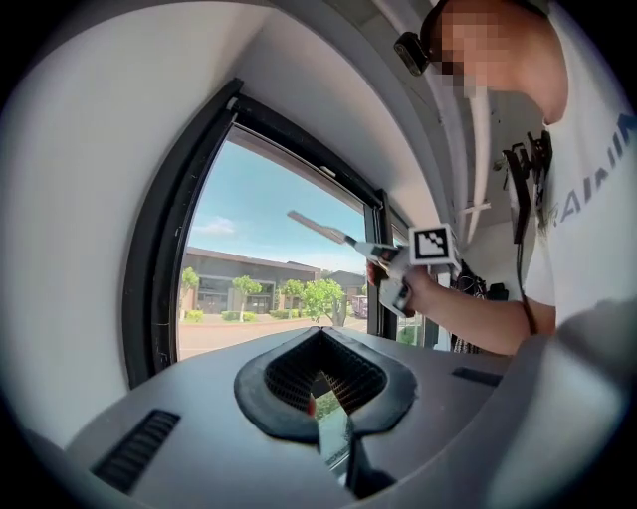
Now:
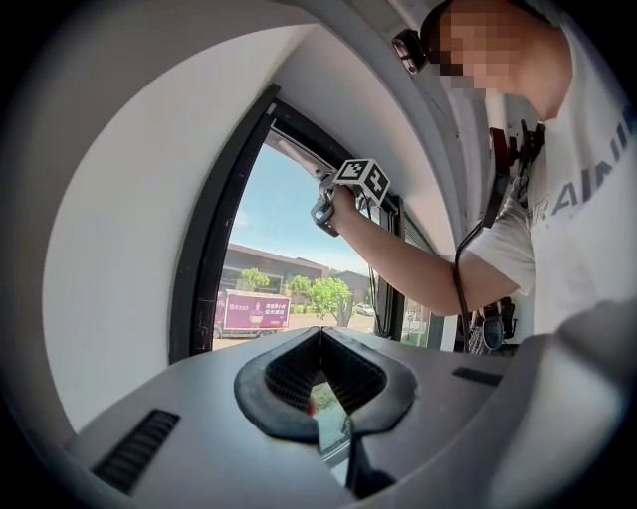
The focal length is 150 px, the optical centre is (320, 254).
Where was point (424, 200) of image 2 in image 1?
[410, 192]
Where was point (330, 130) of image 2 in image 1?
[302, 123]
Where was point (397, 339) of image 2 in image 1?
[394, 338]
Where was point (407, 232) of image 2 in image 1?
[394, 226]
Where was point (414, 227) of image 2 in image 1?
[401, 221]
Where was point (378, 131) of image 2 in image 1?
[354, 120]
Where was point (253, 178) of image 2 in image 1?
[215, 179]
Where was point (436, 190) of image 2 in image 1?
[421, 180]
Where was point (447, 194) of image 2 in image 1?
[433, 185]
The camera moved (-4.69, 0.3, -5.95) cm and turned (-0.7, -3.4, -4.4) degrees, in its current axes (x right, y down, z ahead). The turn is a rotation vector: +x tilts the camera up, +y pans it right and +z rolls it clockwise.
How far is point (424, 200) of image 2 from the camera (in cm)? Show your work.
Same point in image 1: (410, 192)
Lens distortion: too large to triangulate
Depth: about 88.3 cm
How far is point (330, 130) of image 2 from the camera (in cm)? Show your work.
Same point in image 1: (302, 123)
Lens distortion: too large to triangulate
Depth: about 54.2 cm
